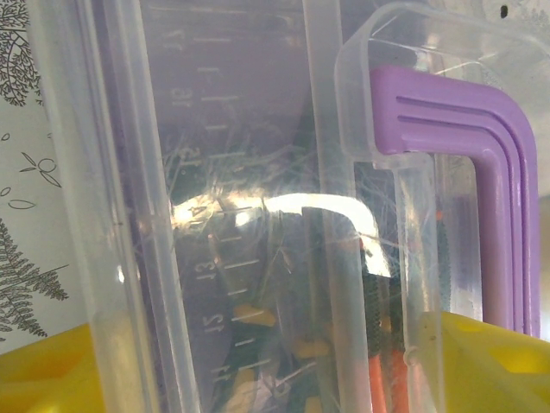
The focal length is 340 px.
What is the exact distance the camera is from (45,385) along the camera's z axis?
61 millimetres

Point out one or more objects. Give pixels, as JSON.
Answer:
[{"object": "handle", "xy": [504, 198]}, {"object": "clear lid", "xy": [233, 172]}]

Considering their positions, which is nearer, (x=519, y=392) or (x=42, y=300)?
(x=519, y=392)

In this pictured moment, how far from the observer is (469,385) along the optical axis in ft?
0.225

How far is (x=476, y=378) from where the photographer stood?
0.217 ft

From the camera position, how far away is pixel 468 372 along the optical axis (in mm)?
69

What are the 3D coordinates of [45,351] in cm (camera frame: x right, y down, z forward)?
(-5.0, 3.2, 7.3)

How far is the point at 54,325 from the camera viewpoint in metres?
0.163

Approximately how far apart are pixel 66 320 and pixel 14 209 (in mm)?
58

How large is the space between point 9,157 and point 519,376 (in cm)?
19.6

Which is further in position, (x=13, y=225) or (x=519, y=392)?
(x=13, y=225)

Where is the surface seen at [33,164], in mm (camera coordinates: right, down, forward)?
(-112, -19, 156)

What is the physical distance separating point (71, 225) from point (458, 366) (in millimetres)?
168

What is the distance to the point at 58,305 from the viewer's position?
0.163 meters

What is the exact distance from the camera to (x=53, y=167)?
15.9 centimetres

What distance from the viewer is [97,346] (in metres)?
0.075

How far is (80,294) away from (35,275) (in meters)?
0.022
